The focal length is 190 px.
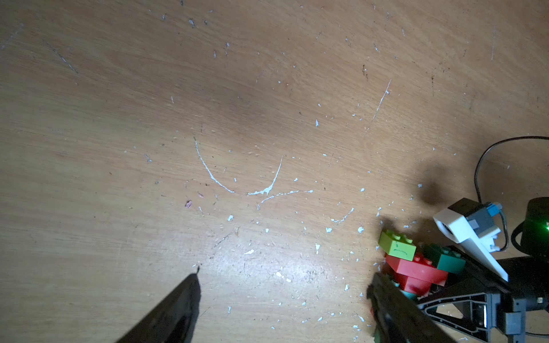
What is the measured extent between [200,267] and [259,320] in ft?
0.334

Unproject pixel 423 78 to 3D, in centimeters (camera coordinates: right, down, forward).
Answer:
(21.3, -13.0, 28.2)

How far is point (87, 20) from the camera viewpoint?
0.570 ft

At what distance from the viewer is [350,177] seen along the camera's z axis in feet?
0.858

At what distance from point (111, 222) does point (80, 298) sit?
7.6 centimetres

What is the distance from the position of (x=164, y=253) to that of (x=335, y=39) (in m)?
0.309

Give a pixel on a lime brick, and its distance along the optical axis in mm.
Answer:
(397, 245), 255 mm

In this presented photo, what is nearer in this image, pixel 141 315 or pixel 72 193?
pixel 72 193

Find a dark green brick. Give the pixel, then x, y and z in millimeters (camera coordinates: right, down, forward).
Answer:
(444,259), at (225, 110, 260)

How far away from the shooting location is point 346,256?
0.270m

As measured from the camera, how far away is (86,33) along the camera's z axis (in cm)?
17.4

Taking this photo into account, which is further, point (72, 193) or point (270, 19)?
point (270, 19)

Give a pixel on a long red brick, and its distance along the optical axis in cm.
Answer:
(418, 268), 25.9 cm

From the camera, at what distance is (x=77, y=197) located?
0.182 m

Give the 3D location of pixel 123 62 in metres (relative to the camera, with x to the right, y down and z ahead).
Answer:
(-0.148, -0.099, 0.184)

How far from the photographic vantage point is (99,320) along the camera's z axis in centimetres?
19.6

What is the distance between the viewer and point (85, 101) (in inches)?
7.00

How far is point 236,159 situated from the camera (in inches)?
8.63

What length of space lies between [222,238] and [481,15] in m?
0.500

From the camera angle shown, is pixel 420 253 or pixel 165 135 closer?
pixel 165 135
